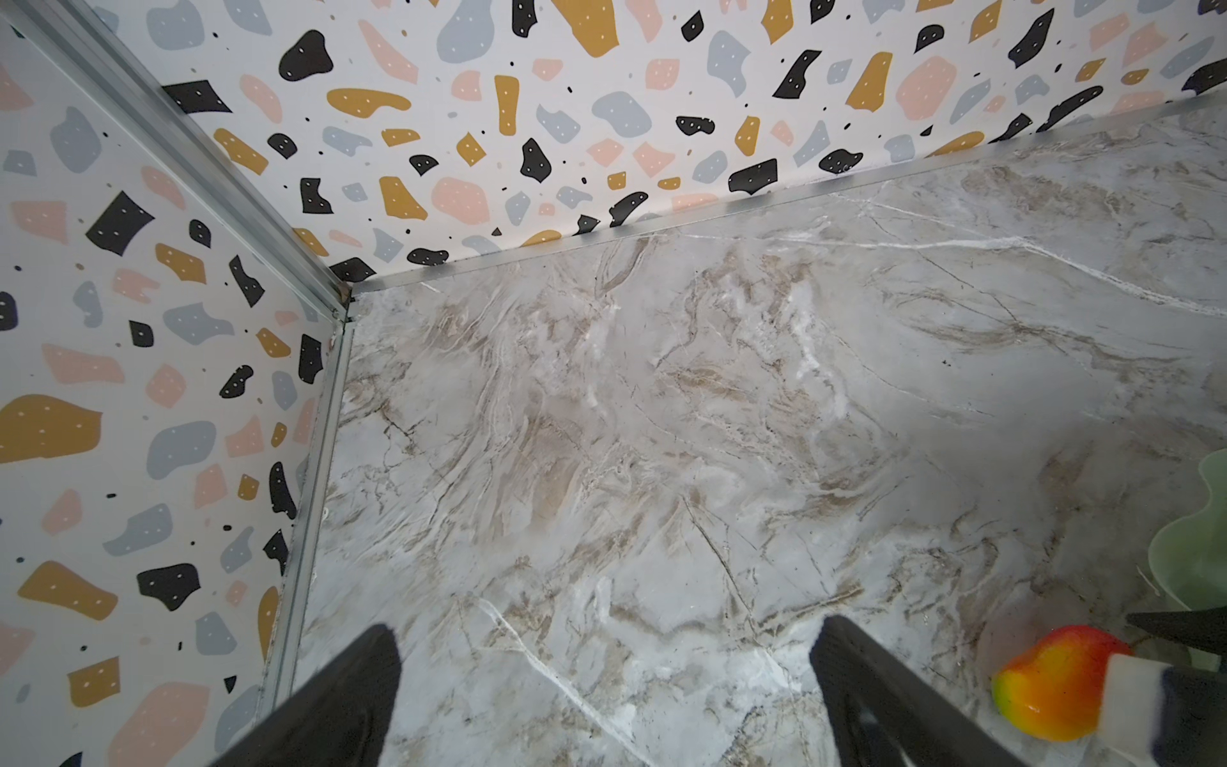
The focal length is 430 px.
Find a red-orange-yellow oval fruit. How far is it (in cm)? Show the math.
Pixel: (1050, 685)
Endpoints: (1030, 734), (1081, 625)
Size in pixels = √((1081 − 1030)² + (734 − 625)²) = 120 px
Physical size ≈ 6.7 cm
Depth = focal length × physical size / size in pixels = 430 × 6.7 / 120 = 24.0 cm
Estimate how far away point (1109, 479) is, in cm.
31.5
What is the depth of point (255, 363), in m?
0.435
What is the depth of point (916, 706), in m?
0.068
